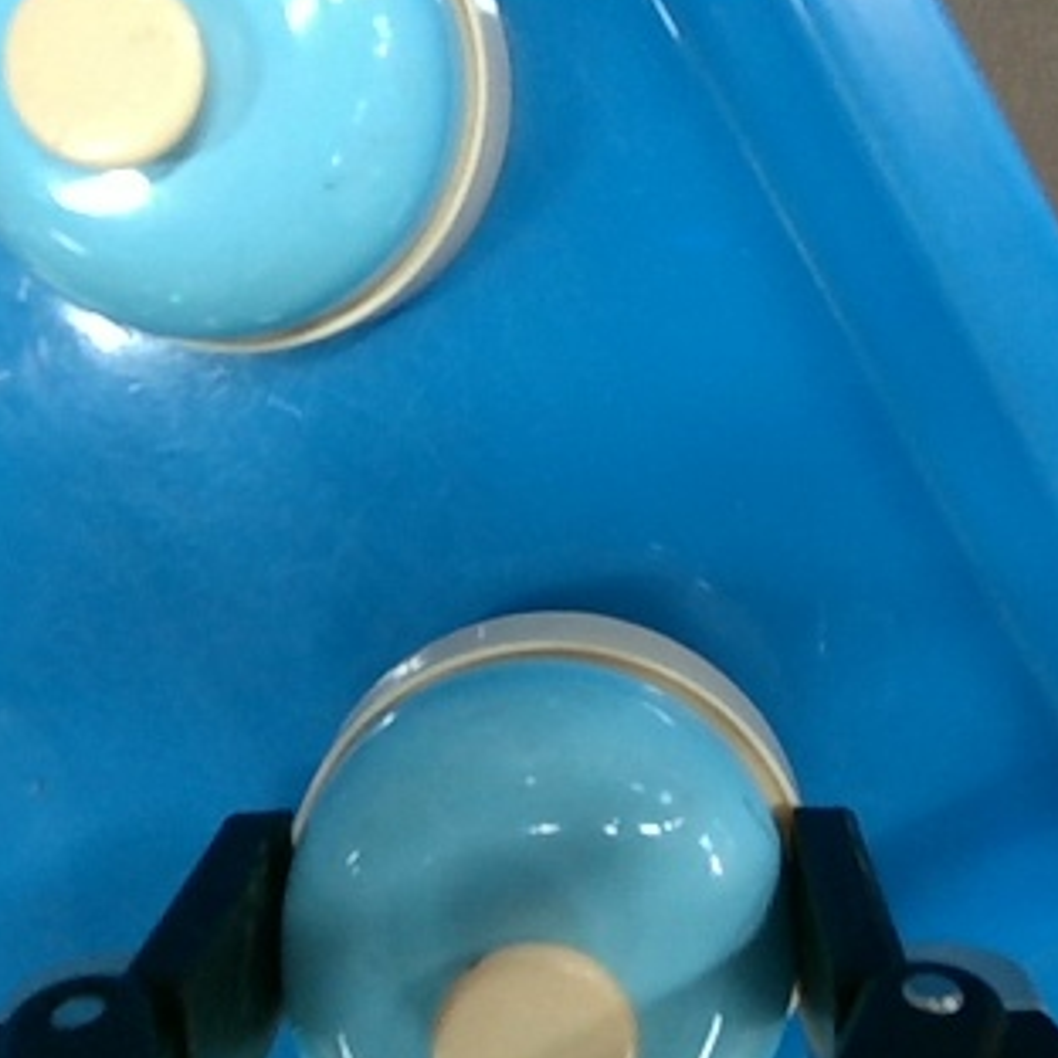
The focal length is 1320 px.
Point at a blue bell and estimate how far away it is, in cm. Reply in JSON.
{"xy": [534, 930], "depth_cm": 12.9}
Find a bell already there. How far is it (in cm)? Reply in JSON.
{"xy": [215, 79], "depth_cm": 12.9}
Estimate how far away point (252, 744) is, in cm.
18.4
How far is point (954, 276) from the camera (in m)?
0.134
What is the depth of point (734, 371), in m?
0.168
